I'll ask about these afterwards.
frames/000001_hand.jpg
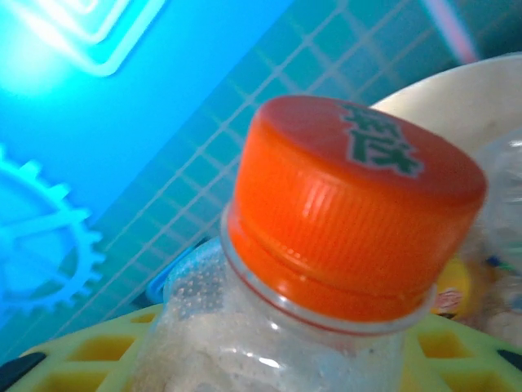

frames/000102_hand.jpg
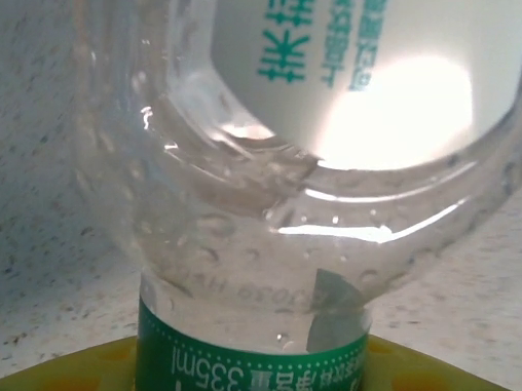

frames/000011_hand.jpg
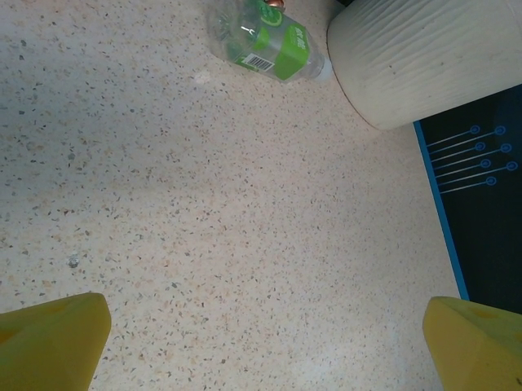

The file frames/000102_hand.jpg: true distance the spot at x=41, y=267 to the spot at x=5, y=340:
35 mm.
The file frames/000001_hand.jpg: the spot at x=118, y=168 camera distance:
348 mm.
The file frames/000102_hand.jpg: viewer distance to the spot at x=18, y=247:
178 mm.
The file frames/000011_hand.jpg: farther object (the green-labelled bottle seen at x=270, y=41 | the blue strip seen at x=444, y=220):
The blue strip.
